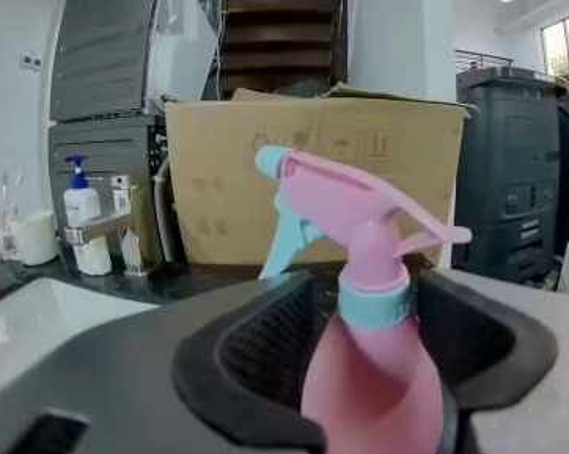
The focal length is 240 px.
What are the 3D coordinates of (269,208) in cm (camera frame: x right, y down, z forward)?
(-2.5, -3.0, 39.9)

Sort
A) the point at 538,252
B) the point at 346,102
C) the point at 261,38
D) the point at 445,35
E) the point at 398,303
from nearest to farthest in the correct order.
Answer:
1. the point at 398,303
2. the point at 346,102
3. the point at 445,35
4. the point at 538,252
5. the point at 261,38

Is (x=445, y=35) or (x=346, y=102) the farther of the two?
(x=445, y=35)

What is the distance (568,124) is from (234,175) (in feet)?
4.81

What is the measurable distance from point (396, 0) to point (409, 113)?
0.70m

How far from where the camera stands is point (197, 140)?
37.4 cm

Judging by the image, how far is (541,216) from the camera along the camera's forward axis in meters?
0.59

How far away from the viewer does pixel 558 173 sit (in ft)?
1.74

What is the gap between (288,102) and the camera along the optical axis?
32.2 centimetres

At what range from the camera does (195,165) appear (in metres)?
0.39

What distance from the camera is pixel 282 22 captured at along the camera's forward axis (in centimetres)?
155.2

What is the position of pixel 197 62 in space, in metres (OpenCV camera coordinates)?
(-0.362, -0.568, 0.762)

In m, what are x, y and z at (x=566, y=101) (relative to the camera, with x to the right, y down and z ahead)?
(1.329, -0.534, 0.492)

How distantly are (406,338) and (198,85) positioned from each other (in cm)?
99.2

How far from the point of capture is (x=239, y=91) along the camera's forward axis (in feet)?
2.64

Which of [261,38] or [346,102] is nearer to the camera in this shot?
[346,102]

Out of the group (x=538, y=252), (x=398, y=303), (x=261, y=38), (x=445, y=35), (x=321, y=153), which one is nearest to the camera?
(x=398, y=303)

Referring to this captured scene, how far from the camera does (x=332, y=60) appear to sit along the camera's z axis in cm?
175.4

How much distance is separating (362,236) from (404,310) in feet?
0.11

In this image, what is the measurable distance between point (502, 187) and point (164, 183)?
1107 mm

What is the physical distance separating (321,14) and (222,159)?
182.1cm

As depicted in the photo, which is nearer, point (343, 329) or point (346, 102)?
point (343, 329)

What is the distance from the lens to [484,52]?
3.06 m
